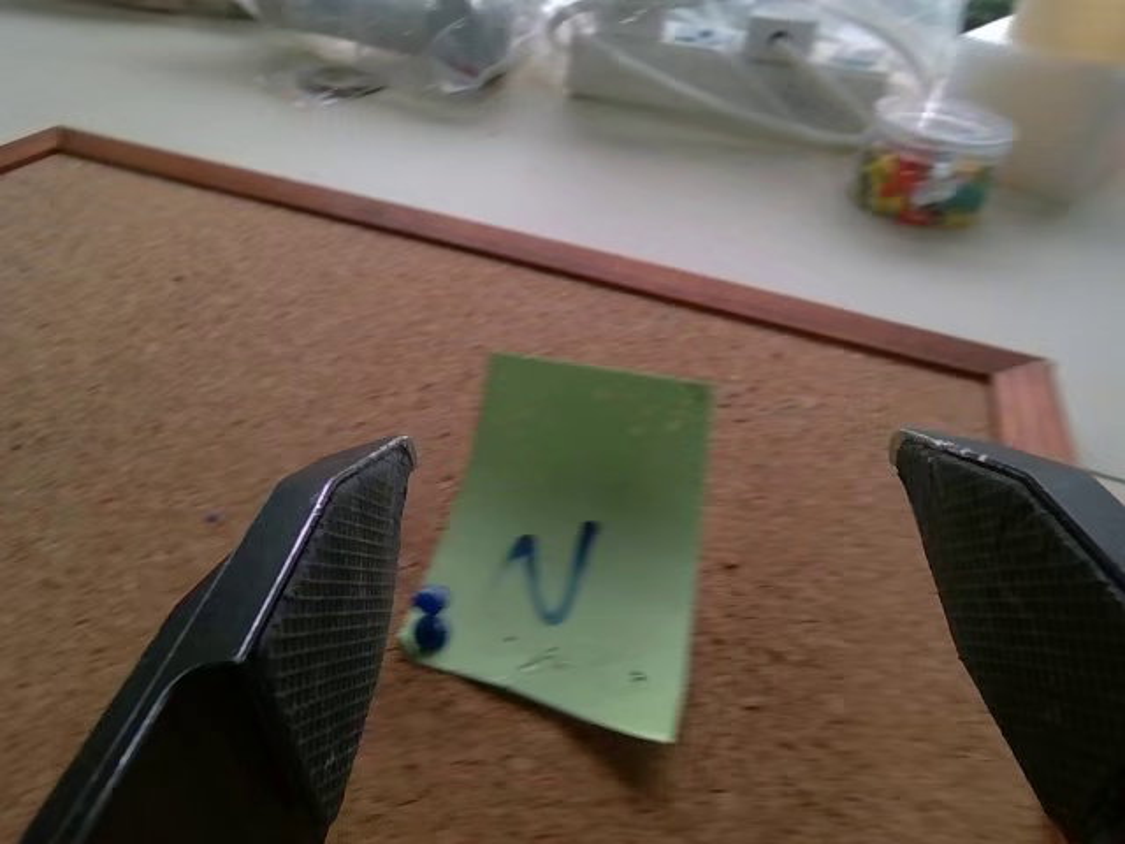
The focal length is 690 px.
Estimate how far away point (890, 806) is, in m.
0.113
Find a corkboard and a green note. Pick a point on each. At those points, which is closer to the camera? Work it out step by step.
Corkboard: pixel (201, 341), depth: about 19.7 cm
Green note: pixel (565, 561), depth: about 14.5 cm
Depths: 14.5 < 19.7
Closer: green note
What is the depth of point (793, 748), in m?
0.120
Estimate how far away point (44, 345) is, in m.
0.192
